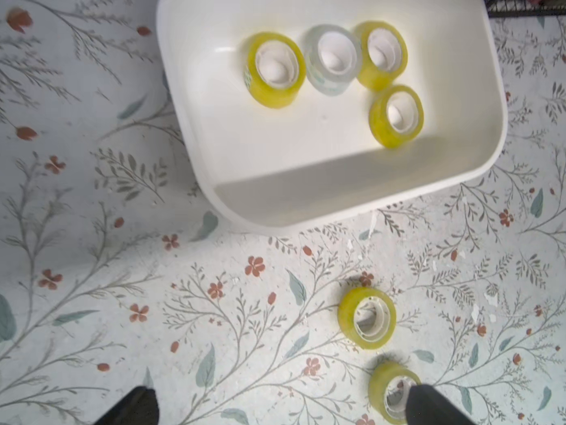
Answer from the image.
The yellow roll at (275, 72) sits 233 millimetres from the camera.
The real-world width of the yellow roll at (275, 72) is close to 47 millimetres.
